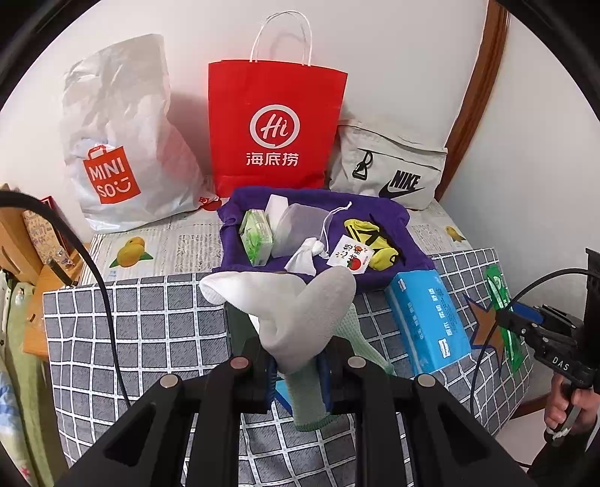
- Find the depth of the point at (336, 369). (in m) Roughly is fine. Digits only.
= 0.07
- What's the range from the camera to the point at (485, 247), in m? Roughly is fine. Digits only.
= 0.56
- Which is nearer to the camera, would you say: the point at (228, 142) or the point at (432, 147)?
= point at (228, 142)
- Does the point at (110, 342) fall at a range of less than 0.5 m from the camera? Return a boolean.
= true
